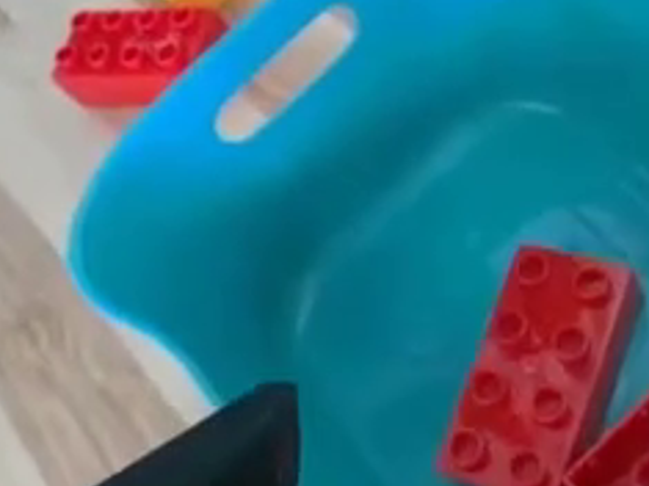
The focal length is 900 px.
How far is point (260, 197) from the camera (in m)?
0.248
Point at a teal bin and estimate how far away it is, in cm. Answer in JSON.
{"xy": [581, 100], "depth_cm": 26.0}
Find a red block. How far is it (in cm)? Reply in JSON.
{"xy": [531, 404], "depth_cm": 21.7}
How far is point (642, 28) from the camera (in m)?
0.212
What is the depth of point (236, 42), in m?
0.222
